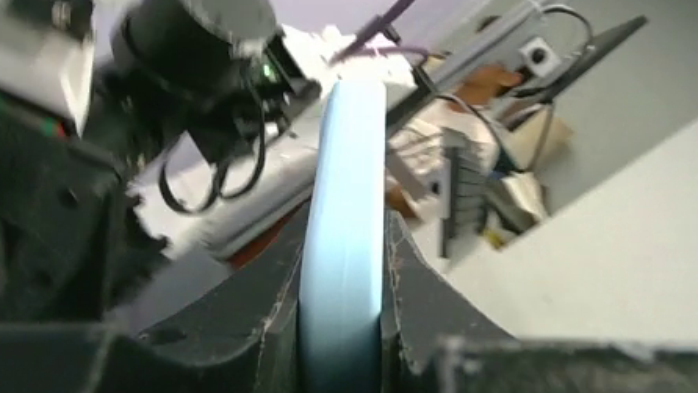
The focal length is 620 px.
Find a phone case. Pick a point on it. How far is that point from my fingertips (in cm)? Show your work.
Where the fingertips would meet: at (353, 220), depth ≈ 14.9 cm
Phone case: at (346, 221), depth ≈ 10.0 cm
Ahead = object depth − fingertip depth = 10.0 − 14.9 = -4.9 cm
Right of the fingertips ≈ 0.1 cm
Down from the fingertips ≈ -0.5 cm
Total distance = √(ahead² + right² + down²) = √((-4.9)² + 0.1² + (-0.5)²) = 4.9 cm
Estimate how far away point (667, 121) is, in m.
2.737
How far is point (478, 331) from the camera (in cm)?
7.8
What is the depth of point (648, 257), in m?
2.391
